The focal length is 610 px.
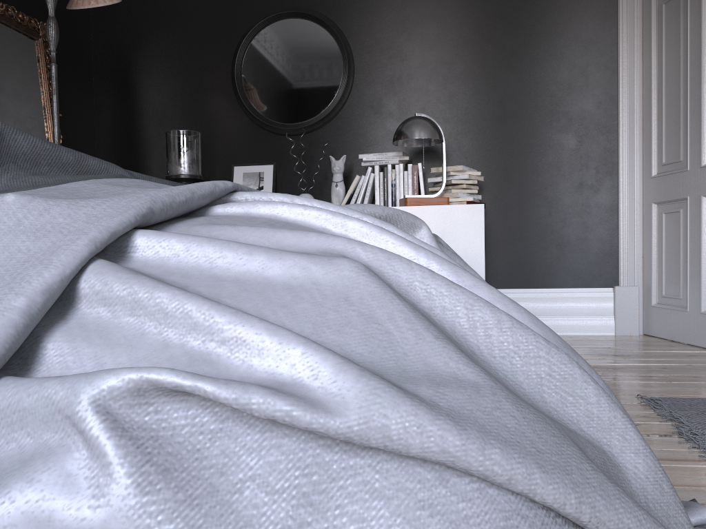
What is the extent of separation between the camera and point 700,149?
3.56 metres

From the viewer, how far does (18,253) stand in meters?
0.61

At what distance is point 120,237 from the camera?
2.18 feet

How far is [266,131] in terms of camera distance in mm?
4558

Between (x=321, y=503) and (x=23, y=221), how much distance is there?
0.45 m

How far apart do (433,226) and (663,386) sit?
159 centimetres

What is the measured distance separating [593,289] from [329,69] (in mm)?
2439

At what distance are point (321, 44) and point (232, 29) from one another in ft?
2.32

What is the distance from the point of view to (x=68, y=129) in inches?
175

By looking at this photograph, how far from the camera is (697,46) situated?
358 cm

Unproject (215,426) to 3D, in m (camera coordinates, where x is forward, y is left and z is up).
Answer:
(0.47, 0.11, -0.12)

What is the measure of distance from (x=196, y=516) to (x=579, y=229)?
4.20 meters

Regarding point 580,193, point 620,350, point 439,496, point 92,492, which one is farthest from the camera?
point 580,193

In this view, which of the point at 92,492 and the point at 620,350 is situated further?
the point at 620,350

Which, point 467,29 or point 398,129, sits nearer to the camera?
point 398,129

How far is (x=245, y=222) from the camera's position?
2.58 feet

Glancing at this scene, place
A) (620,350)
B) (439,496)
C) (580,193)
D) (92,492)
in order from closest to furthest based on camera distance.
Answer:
(92,492) < (439,496) < (620,350) < (580,193)

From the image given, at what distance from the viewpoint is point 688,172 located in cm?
368

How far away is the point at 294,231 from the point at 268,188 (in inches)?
153

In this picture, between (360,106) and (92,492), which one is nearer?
(92,492)

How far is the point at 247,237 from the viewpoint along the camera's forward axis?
0.71 m

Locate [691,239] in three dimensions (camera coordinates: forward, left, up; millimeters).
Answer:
(3676, -2034, 225)

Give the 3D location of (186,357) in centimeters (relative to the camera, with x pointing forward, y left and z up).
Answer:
(52, 14, -7)
